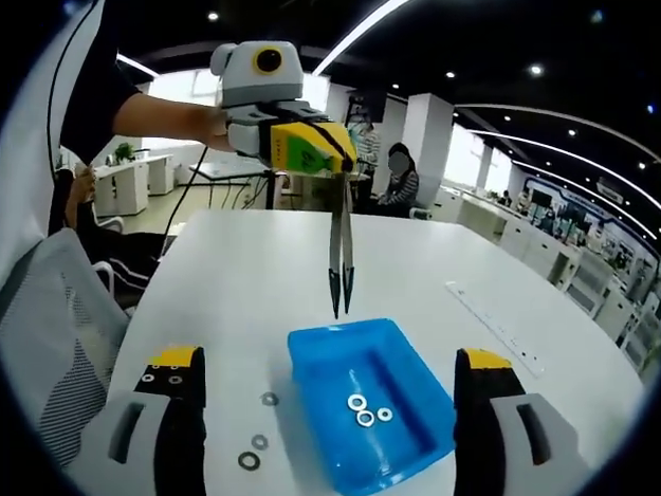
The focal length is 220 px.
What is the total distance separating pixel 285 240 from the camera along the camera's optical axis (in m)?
0.520

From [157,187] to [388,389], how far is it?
4.334 m

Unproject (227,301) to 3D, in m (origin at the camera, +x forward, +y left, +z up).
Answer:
(0.297, 0.151, -0.079)

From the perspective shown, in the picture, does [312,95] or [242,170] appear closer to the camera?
[242,170]

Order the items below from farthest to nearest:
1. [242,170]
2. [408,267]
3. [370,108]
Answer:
[370,108] > [242,170] > [408,267]

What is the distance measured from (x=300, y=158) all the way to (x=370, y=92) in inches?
76.11

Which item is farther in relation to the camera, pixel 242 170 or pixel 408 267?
pixel 242 170

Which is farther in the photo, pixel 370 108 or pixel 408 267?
pixel 370 108

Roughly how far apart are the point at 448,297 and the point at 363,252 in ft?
0.738

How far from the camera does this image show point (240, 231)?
53.0cm

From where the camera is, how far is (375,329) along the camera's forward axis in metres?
0.240

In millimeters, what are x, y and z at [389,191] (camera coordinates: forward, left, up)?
(2223, -617, 587)

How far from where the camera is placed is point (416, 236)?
70.4cm

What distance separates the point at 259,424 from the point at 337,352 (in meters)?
0.120

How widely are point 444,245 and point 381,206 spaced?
1.551 meters

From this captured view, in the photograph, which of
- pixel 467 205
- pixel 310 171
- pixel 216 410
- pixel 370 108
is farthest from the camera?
pixel 467 205

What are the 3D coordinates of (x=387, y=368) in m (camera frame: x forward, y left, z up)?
(0.226, -0.066, -0.140)

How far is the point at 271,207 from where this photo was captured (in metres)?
0.987

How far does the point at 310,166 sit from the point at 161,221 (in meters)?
2.947

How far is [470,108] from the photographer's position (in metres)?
3.242

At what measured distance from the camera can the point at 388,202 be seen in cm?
212.5

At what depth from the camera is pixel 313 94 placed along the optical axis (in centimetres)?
362.7

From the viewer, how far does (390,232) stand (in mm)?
695
